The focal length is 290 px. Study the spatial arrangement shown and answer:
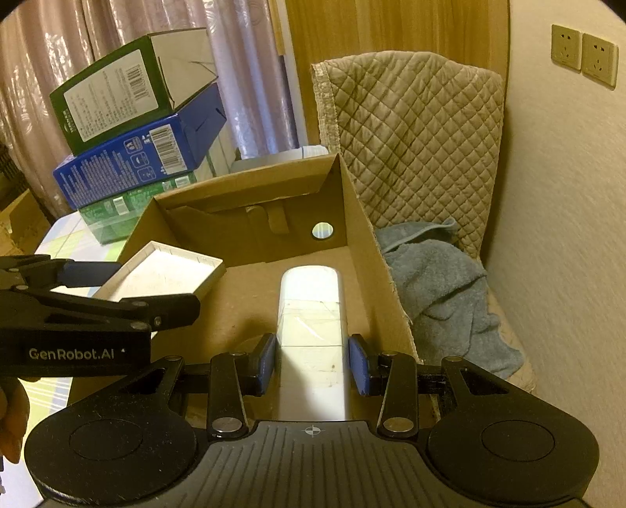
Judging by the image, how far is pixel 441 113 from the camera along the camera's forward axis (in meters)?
0.490

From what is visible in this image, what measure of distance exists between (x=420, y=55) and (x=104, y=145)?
1.860 ft

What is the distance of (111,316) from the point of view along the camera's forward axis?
0.101m

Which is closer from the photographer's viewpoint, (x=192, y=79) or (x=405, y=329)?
(x=405, y=329)

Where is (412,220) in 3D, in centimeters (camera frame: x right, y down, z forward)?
(22.7, -11.3, 63.7)

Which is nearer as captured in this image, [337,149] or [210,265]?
[210,265]

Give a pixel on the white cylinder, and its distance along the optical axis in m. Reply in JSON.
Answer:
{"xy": [311, 332], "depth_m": 0.140}

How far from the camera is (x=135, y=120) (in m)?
0.313

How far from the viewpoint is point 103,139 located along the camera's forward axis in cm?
32.2

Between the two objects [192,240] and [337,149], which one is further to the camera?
[337,149]

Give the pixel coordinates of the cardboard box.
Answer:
[364, 235]

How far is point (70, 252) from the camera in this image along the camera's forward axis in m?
0.481

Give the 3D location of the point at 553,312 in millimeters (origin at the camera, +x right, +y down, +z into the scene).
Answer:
(573, 102, 520)

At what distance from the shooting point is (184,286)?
0.173 m

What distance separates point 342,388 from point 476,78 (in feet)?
2.036

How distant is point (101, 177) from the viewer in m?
0.365

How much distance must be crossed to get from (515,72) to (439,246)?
0.476m

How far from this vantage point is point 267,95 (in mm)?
1201

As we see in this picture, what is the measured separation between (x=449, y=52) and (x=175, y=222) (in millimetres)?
614
